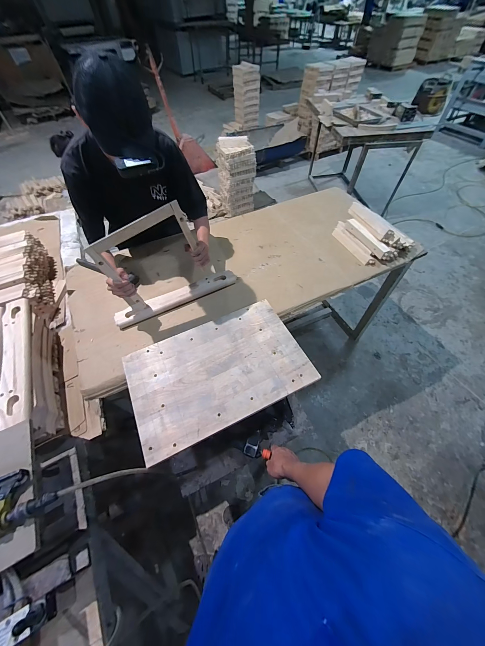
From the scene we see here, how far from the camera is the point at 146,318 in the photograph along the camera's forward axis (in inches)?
35.42

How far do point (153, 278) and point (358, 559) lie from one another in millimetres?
1039

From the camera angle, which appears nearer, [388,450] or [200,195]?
[200,195]

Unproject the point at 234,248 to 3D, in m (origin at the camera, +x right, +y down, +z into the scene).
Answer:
(-0.036, -0.358, 1.134)

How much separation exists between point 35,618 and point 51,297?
3.333 ft

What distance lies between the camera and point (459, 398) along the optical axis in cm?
149.2

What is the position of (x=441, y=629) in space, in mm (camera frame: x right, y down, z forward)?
(119, 184, 142)

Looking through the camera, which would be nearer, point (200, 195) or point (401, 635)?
point (401, 635)

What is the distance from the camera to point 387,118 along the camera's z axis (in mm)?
2029

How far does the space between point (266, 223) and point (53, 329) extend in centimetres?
109.7

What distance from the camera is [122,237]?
2.257 feet

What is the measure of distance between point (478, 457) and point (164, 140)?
2.119 m

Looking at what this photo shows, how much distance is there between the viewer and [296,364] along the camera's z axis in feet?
2.547

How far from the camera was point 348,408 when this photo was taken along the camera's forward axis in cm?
148.5

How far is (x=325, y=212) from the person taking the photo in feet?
4.188

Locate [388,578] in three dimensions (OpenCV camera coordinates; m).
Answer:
(0.104, 0.181, 0.168)

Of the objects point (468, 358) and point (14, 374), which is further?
point (468, 358)

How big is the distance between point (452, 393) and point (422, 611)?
1.855 meters

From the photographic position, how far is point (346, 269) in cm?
104.1

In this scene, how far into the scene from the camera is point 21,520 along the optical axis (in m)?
0.462

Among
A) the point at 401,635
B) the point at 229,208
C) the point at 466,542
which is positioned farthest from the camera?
the point at 229,208

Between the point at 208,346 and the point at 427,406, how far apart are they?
1503mm

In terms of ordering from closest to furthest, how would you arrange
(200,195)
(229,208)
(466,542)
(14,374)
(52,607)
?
1. (52,607)
2. (14,374)
3. (200,195)
4. (466,542)
5. (229,208)
